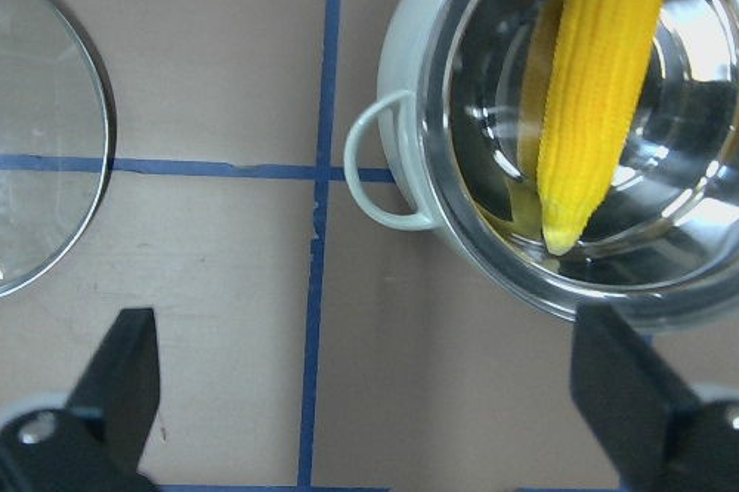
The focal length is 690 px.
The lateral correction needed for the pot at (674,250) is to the right.
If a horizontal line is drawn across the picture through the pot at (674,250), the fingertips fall below it.
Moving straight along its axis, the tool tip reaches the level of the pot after 23 centimeters.
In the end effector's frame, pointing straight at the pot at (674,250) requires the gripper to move down.
